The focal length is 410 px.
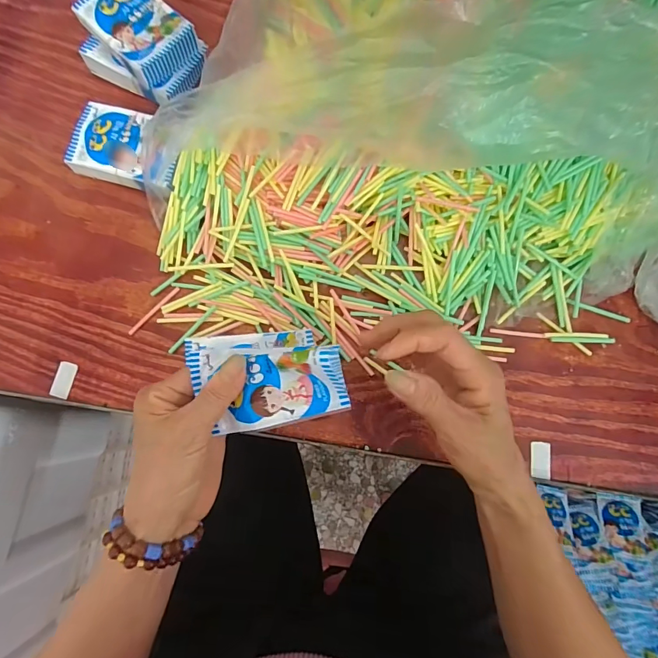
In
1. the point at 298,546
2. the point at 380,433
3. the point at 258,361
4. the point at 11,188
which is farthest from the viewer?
the point at 298,546

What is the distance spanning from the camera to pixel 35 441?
42.6cm

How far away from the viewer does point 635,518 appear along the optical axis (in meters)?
0.694

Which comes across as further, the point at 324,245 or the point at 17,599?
the point at 17,599

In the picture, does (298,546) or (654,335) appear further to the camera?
(298,546)

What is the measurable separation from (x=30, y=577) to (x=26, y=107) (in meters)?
0.499

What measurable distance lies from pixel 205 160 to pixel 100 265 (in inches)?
5.75

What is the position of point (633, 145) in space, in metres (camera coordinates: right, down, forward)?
(0.223, -0.134, 0.297)

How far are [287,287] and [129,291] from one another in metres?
0.152

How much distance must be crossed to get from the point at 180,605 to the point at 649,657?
0.756 meters

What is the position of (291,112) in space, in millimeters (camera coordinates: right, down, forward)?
(-33, -189, 354)

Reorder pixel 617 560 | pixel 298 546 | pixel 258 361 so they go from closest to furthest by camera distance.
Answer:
pixel 258 361
pixel 298 546
pixel 617 560

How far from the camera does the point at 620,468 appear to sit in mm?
360

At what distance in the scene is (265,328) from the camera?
37.7 centimetres

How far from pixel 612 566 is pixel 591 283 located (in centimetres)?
56.7

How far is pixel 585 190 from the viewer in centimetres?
35.7

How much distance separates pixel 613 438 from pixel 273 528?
1.237 feet

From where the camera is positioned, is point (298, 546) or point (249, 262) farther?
point (298, 546)

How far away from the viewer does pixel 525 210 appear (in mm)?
369

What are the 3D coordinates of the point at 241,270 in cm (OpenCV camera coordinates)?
(-8.4, -5.6, 39.0)

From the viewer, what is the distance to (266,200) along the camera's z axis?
383 mm

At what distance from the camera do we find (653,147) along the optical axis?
31.6 centimetres

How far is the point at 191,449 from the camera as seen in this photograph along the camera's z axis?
0.250 metres
